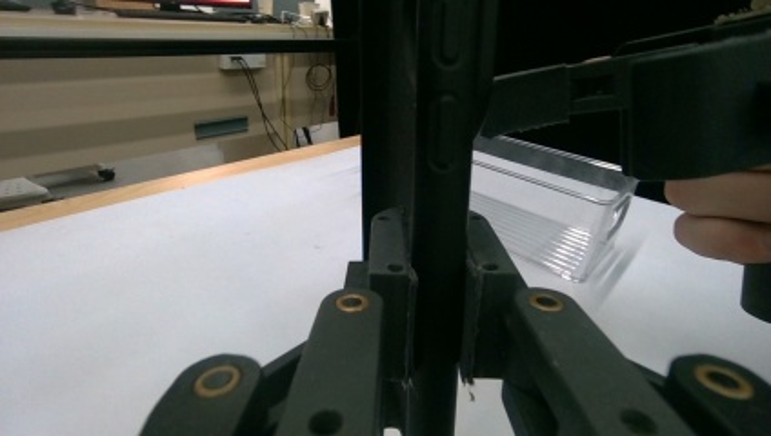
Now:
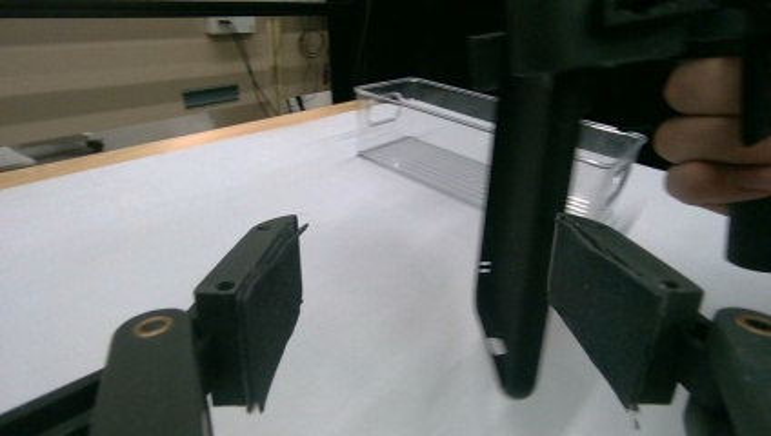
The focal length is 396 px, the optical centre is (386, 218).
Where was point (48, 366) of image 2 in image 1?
[84, 393]
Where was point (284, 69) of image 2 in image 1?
[292, 102]
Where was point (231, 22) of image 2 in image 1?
[243, 58]
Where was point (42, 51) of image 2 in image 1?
[64, 87]
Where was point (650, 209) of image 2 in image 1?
[650, 241]
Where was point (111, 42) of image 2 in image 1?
[129, 78]
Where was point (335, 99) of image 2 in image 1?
[342, 131]
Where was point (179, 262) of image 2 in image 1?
[202, 294]
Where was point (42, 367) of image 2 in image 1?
[79, 395]
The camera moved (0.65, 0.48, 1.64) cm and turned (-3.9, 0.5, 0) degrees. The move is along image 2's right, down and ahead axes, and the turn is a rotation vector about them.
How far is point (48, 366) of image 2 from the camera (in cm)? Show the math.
Same point in image 1: (84, 393)
Lens distortion: small
Corrected for the turn = (84, 393) rotated by (3.9, -0.5, 0) degrees = (87, 363)
Parallax in x = 87 - 48 = 39 px
Pixels from centre = 87 - 386 = -299 px
Depth = (focal length × move right - pixels from centre × move ahead) / parallax = (396 × 0.65 - (-299) × 1.64) / 39 = (257.4 - (-490.36)) / 39 = 747.76 / 39 = 19.2 cm
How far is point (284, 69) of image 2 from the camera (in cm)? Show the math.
Same point in image 1: (292, 102)
Lens distortion: small
Corrected for the turn = (292, 102) rotated by (3.9, -0.5, 0) degrees = (286, 72)
Parallax in y = 72 - 69 = 3 px, too small to triangulate
Estimated depth ≈ 163.3 cm
